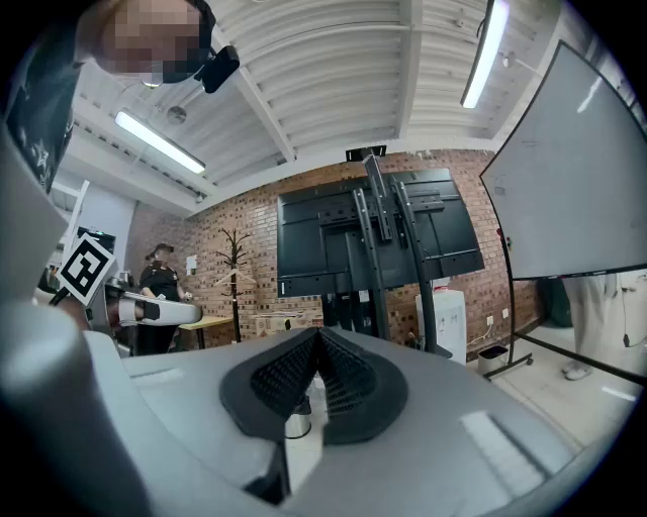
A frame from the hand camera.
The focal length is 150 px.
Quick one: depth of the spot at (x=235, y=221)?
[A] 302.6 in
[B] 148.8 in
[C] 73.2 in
[C] 73.2 in
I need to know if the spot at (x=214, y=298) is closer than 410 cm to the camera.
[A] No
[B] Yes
[B] Yes
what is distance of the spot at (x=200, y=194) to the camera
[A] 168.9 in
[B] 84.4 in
[B] 84.4 in
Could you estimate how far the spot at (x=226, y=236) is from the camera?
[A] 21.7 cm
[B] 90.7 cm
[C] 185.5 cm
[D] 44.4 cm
[C] 185.5 cm
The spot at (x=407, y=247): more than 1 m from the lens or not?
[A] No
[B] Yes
[A] No
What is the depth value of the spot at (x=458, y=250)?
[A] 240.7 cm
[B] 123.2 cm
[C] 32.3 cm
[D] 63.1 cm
[D] 63.1 cm
